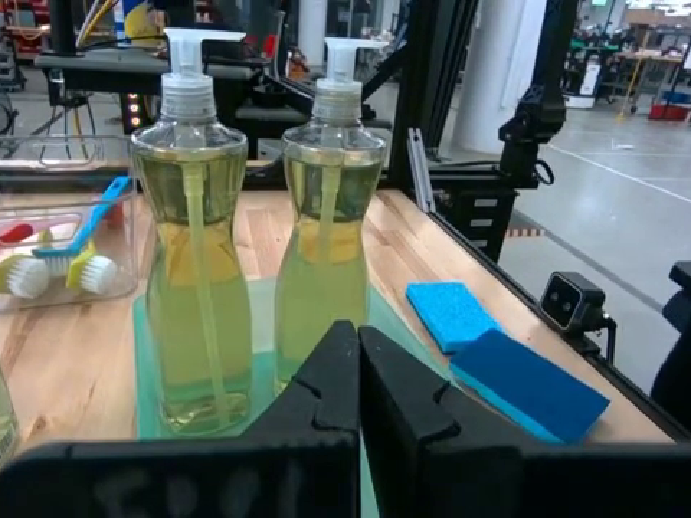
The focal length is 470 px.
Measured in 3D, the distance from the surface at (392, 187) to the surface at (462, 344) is 43.8 cm.
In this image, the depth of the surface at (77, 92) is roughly 106.1 cm.
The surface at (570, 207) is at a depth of 293.6 cm.
